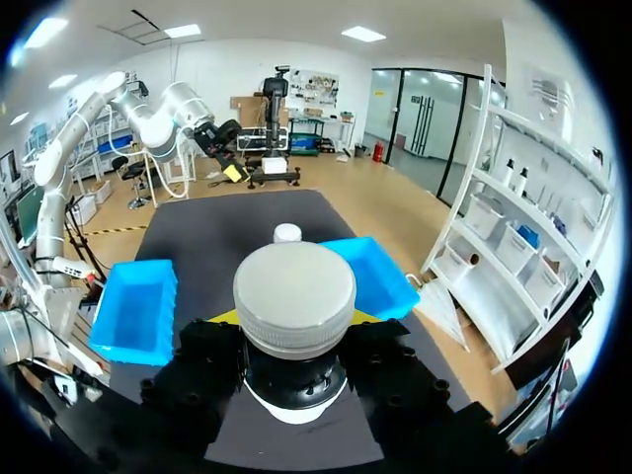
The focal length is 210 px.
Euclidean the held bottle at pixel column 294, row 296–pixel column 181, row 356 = 2.1 inches
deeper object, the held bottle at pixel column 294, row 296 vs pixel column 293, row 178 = Pixel column 293, row 178
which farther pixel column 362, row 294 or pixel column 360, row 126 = Pixel column 360, row 126
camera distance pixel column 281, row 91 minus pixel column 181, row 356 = 79.1 inches
